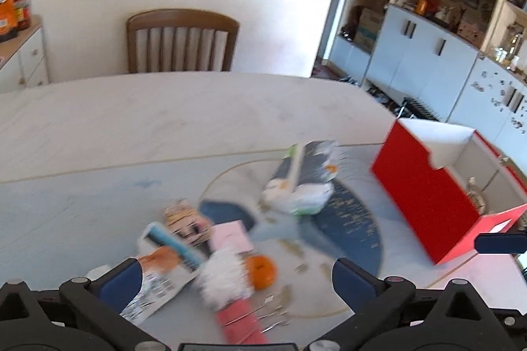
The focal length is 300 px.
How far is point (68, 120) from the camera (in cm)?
45.5
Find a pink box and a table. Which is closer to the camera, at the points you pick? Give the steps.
Pink box: at (231, 237), depth ≈ 32.9 cm
Table: at (122, 124), depth ≈ 46.5 cm
Comparison: 32.9 < 46.5
Answer: pink box
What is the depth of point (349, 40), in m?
2.664
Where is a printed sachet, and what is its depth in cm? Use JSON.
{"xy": [152, 289], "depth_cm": 27.2}
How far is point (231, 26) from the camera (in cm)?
105.9
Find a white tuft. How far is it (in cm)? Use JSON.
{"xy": [225, 275], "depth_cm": 27.3}
